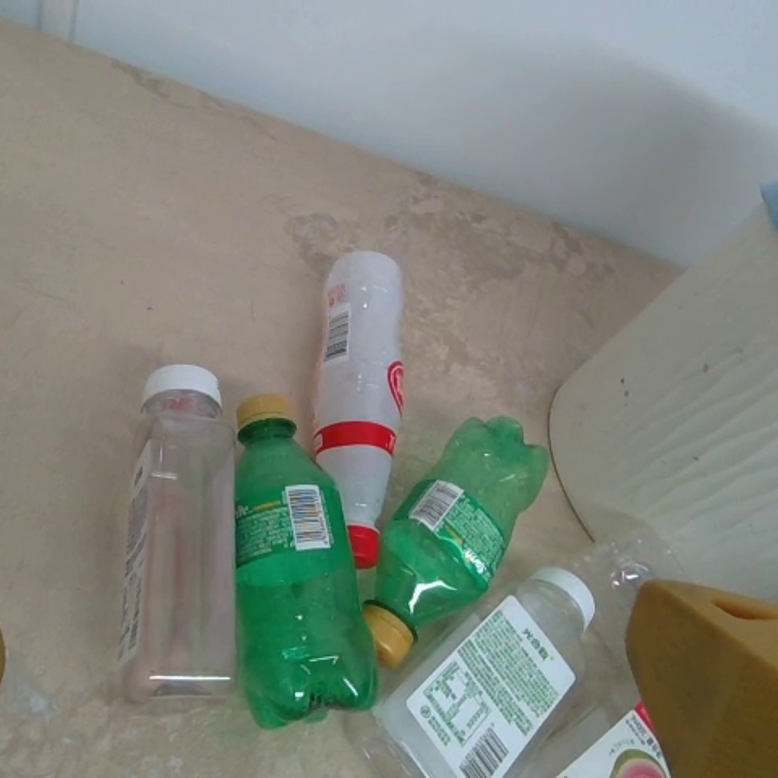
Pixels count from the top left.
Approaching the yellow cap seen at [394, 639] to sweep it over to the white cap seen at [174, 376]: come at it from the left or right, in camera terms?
Right
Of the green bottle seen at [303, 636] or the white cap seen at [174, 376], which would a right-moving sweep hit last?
The green bottle
